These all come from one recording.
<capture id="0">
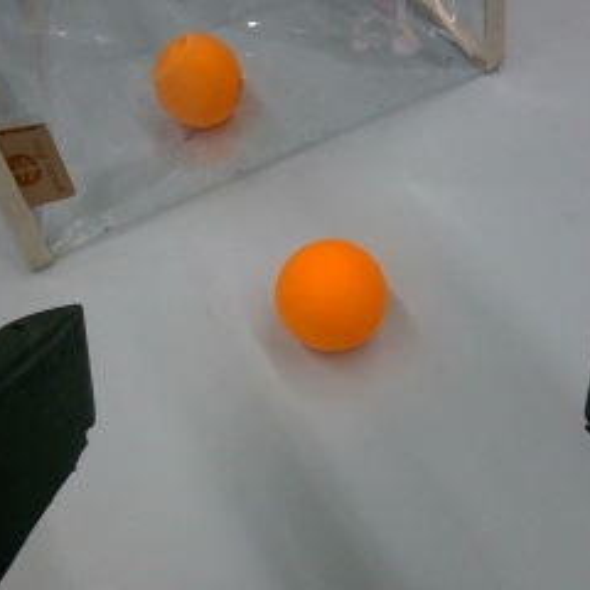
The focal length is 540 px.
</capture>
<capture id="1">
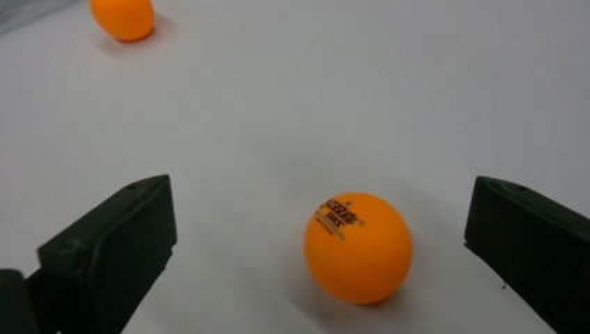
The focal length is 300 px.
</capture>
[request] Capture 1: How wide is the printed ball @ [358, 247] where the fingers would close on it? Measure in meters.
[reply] 0.038
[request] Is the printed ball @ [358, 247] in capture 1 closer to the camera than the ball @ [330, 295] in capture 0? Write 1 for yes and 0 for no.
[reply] 1
